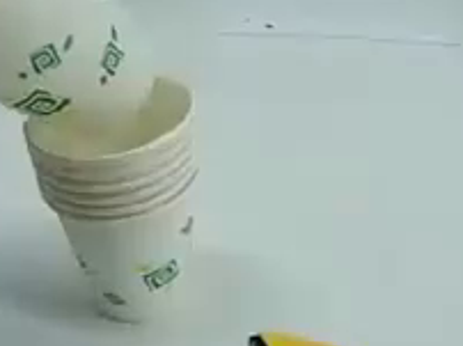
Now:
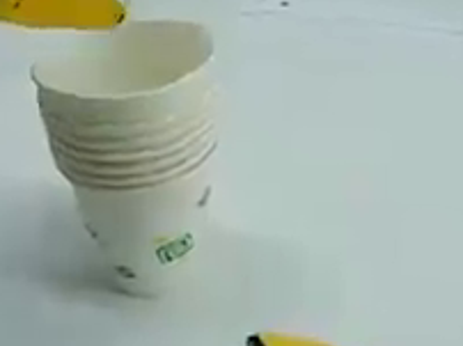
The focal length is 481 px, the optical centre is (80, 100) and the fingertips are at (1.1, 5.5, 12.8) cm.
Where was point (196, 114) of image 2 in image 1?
[176, 144]
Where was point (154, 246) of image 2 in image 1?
[141, 273]
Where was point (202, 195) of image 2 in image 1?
[186, 224]
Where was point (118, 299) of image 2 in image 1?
[107, 325]
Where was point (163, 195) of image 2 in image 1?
[147, 224]
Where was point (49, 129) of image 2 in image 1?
[35, 163]
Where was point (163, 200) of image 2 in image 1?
[148, 229]
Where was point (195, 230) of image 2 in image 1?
[180, 256]
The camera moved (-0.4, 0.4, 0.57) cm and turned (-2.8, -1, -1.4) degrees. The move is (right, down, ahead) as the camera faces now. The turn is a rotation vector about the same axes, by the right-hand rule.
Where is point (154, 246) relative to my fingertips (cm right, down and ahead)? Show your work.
In image 1: (141, 273)
Lens distortion: too large to triangulate
Depth ~ 21.4 cm
Right of the camera ~ 3.5 cm
Down from the camera ~ 6.8 cm
From the fingertips = (right, down, depth) - fingertips = (3.5, 6.8, 21.4) - (1.1, 5.5, 12.8) = (2.4, 1.3, 8.6) cm
Would closing now pinch that exact spot? no
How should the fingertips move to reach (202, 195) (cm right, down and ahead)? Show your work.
In image 1: (186, 224)
Lens distortion: too large to triangulate
Depth ~ 20.8 cm
Right of the camera ~ 5.5 cm
Down from the camera ~ 4.3 cm
From the fingertips = (right, down, depth) - fingertips = (5.5, 4.3, 20.8) - (1.1, 5.5, 12.8) = (4.4, -1.2, 8.0) cm
Would closing now pinch that exact spot? no
